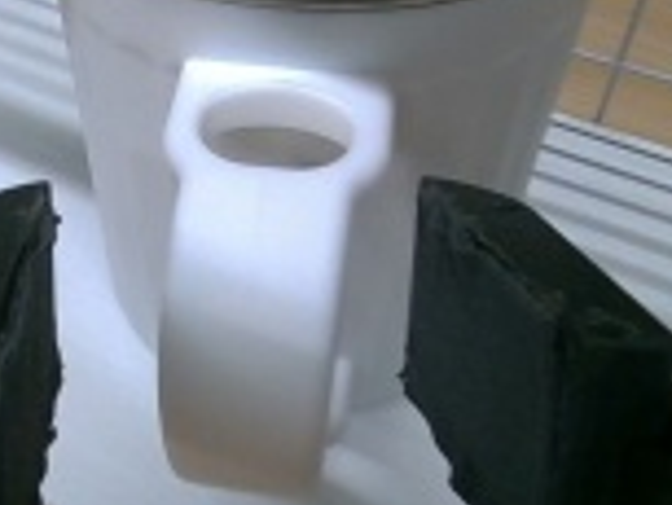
Question: How far back from the lens is the white mug @ (327, 10) (mm)? Digits only.
Answer: 114

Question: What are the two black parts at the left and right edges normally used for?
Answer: Gripping and holding things

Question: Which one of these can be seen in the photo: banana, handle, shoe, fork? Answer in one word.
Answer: Handle

Question: Is pixel (182, 10) less than 60 mm away from where the picture was taken? (Y/N)
Answer: N

Question: For this image, determine the depth of pixel (331, 76). (Unit: mm) Digits only.
Answer: 120

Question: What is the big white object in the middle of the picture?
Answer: It looks like a white mug.

